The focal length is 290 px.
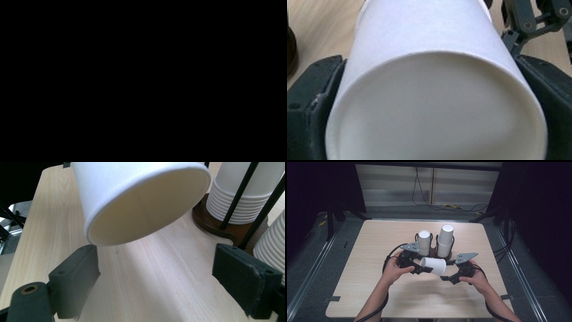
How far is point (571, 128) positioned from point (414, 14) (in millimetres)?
49

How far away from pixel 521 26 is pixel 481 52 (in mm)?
116

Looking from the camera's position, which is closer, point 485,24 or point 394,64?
point 394,64

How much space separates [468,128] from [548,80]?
2.8 cm

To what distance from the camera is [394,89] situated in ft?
0.223

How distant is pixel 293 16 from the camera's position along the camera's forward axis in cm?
28.4

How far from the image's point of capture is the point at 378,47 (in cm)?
7.2

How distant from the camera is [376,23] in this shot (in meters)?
0.086

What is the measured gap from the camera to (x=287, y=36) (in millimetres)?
250

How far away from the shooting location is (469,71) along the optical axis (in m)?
0.067

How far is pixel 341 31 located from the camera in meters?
0.290

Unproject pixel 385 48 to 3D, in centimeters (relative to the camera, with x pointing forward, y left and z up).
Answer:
(6.9, 1.1, 0.8)

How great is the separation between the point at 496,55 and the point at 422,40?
0.018m

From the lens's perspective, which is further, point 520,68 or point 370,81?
point 520,68

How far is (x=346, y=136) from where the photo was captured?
0.236 feet

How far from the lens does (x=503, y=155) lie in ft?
0.252

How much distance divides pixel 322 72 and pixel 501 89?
51mm

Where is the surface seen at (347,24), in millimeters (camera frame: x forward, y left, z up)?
(298, 87, 59)

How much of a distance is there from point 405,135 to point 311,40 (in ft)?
0.764

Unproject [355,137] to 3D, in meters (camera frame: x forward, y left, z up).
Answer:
(0.072, 0.018, -0.014)
